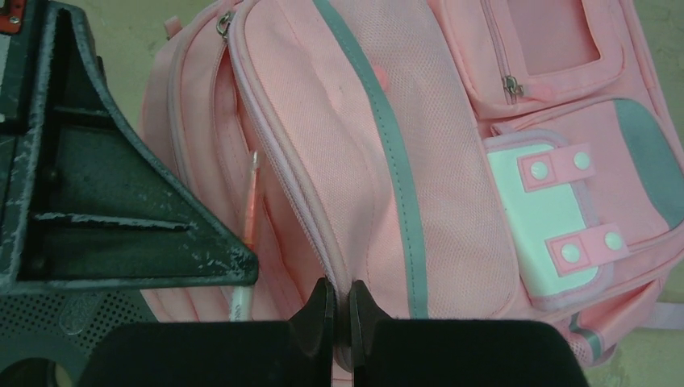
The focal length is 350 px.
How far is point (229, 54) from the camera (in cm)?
16.7
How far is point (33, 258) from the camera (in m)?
0.109
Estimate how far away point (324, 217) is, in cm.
13.9
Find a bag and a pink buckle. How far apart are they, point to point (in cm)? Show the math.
Bag: pixel (456, 122), depth ≈ 22.0 cm
Pink buckle: pixel (592, 247), depth ≈ 24.1 cm
Offset in the image plane ≈ 13.0 cm
Depth offset = 24.1 − 22.0 = 2.1 cm
Straight-line distance = √(offset in the image plane² + depth offset²) = √(13.0² + 2.1²) = 13.2 cm
